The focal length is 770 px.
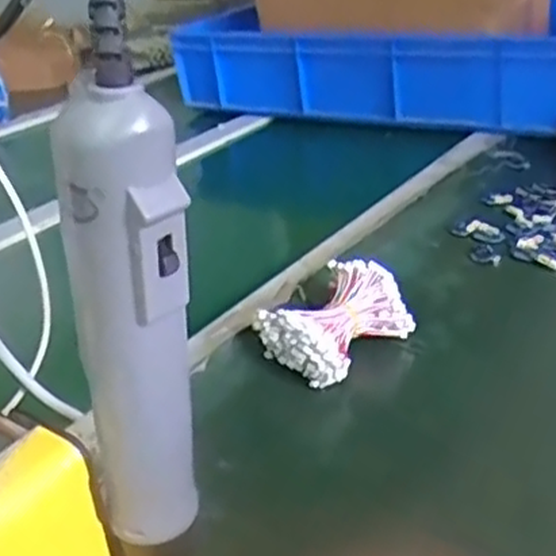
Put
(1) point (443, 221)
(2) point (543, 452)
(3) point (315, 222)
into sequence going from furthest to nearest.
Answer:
1. (3) point (315, 222)
2. (1) point (443, 221)
3. (2) point (543, 452)

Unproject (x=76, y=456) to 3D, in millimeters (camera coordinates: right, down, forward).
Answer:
(-69, 61, 271)

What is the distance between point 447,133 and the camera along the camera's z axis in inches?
38.59

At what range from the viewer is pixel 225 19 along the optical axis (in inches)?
45.15

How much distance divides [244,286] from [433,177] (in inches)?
22.64

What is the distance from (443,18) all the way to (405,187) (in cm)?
36.0

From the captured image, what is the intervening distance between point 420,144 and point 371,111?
0.079 meters

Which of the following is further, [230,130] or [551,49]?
[230,130]

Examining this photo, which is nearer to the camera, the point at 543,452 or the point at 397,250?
the point at 543,452

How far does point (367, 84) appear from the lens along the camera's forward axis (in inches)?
39.65

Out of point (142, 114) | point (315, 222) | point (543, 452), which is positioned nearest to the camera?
point (142, 114)

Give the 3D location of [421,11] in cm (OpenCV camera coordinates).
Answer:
(20.2, -37.5, 106.8)

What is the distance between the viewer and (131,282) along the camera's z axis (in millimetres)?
229

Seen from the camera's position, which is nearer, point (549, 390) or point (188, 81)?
point (549, 390)

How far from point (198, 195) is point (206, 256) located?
0.377ft

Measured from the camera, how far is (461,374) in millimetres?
529

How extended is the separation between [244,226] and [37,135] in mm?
346

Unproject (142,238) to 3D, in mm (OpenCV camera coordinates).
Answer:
(-38, -11, 220)

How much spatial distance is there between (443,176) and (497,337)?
30.1cm

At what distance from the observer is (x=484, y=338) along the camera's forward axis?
557 millimetres

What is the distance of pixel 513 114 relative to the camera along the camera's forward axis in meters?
0.917

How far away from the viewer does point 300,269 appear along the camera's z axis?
689 millimetres

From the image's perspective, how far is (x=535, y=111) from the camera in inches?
35.77
